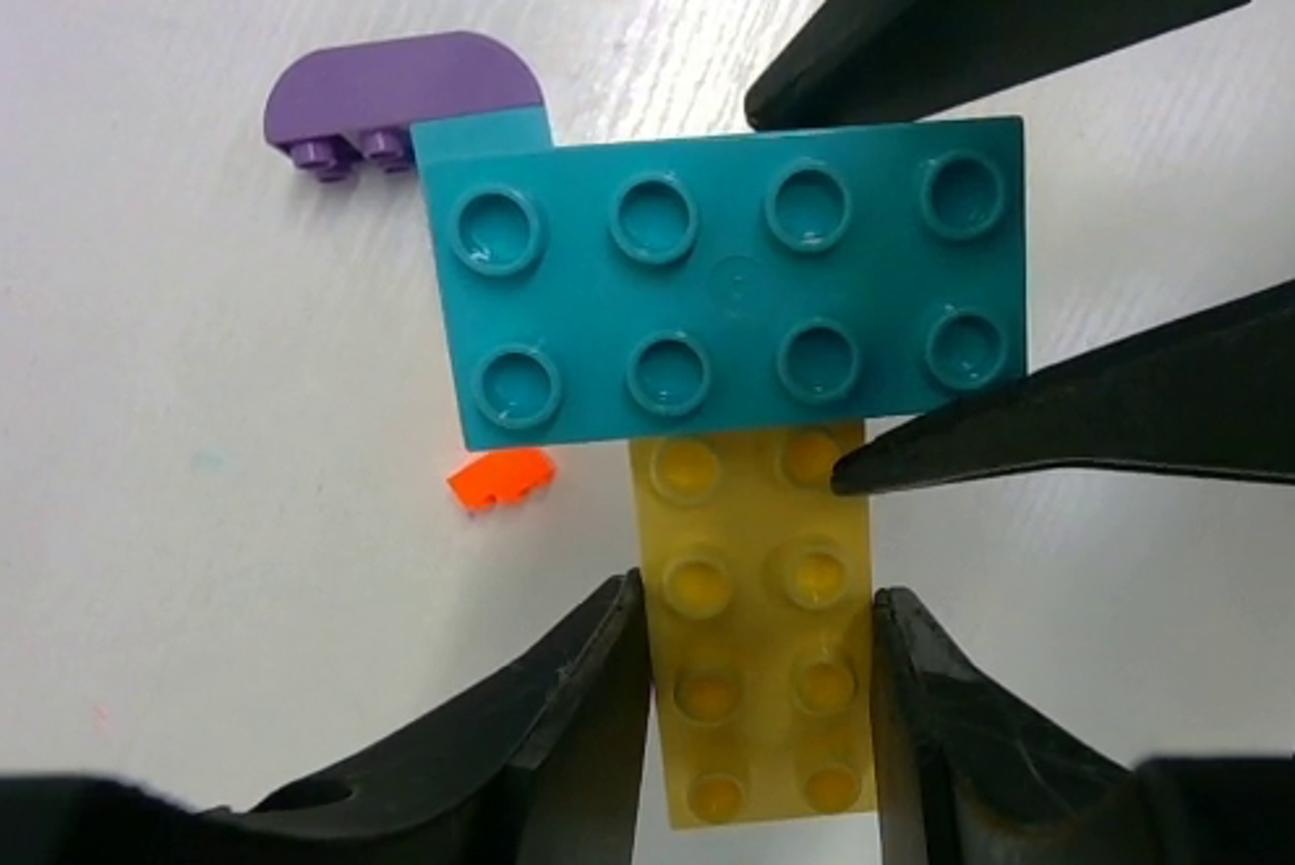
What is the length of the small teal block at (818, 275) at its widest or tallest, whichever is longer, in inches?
Best guess, 2.4 inches.
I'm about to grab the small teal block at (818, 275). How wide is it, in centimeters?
Approximately 3.0 centimeters.
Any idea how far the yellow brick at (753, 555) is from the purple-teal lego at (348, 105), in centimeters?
My estimate is 16.6 centimeters.
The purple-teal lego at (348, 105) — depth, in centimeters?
The depth is 23.0 centimeters.
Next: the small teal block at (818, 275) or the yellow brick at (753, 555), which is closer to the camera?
The small teal block is in front.
